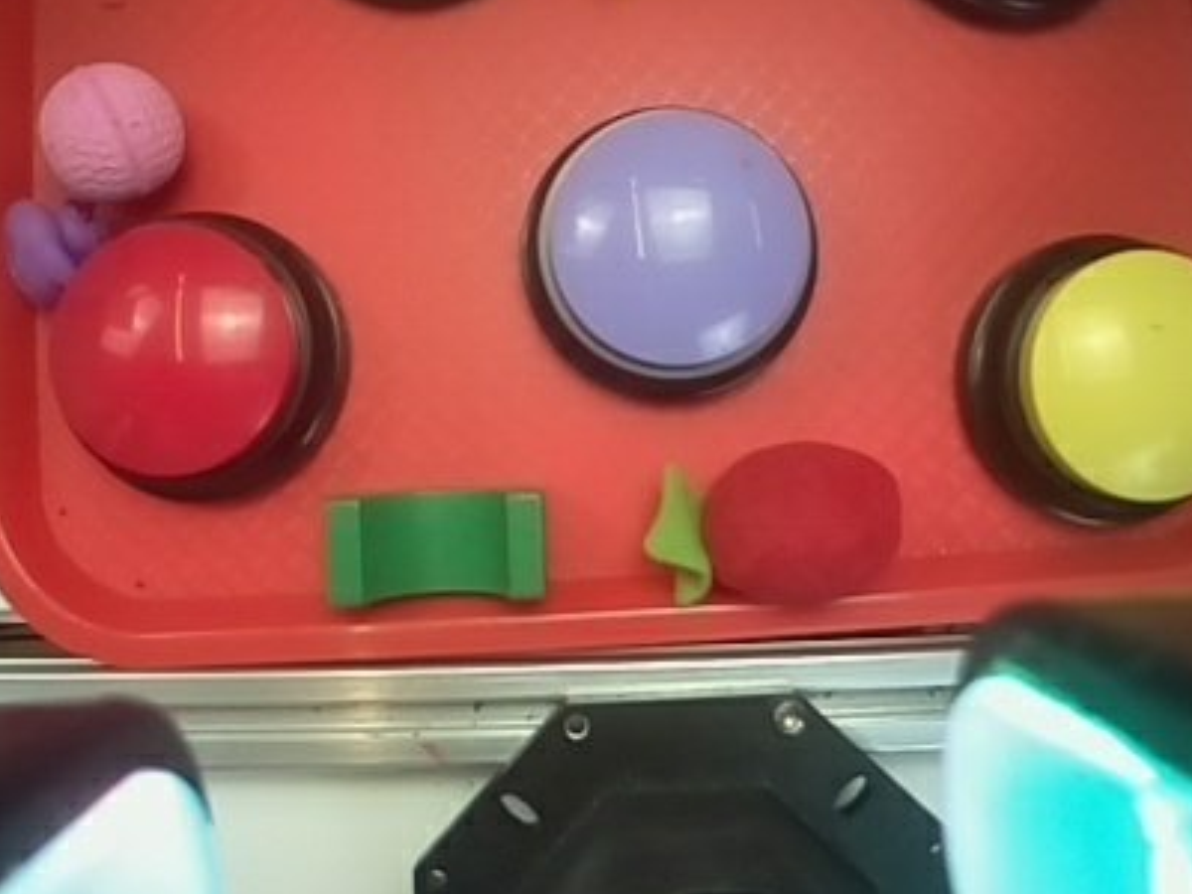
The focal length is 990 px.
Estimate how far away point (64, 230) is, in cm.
28.7
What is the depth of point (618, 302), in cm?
28.1
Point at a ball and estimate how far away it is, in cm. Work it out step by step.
Position in the image: (108, 114)
Edges: (40, 132), (183, 132)
Span in the image = 183 - 40 = 143 px
Actual span ≈ 4.0 cm
Distance = focal length · actual span / span in the image = 990 · 4.0 / 143 = 27.7 cm
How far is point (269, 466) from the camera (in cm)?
28.3
